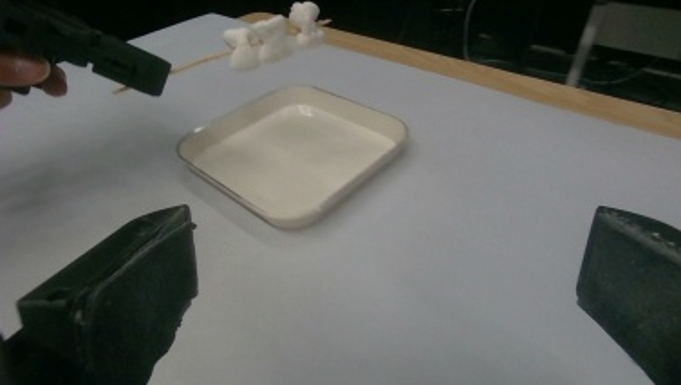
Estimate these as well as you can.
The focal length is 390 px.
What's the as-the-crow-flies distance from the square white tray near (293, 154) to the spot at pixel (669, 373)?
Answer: about 28.9 centimetres
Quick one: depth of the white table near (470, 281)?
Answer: about 22.8 centimetres
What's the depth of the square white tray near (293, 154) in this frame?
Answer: about 33.2 centimetres
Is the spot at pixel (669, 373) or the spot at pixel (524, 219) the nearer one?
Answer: the spot at pixel (669, 373)
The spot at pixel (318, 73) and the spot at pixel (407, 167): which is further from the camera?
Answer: the spot at pixel (318, 73)
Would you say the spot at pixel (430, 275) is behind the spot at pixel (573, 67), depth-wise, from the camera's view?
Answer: no
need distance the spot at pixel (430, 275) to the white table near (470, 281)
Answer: about 2.3 centimetres
